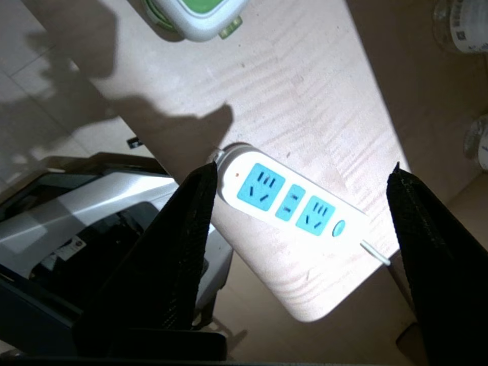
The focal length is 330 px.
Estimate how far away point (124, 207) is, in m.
0.73
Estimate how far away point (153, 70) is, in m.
0.24
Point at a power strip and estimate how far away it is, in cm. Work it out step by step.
Position in the image: (263, 189)
Edges: (289, 230), (316, 185)
Apparent span = √((316 - 289)² + (230 - 185)²) = 52 px
Actual span ≈ 4.8 cm
Depth = focal length · actual span / apparent span = 330 · 4.8 / 52 = 30.5 cm
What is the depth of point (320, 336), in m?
1.40
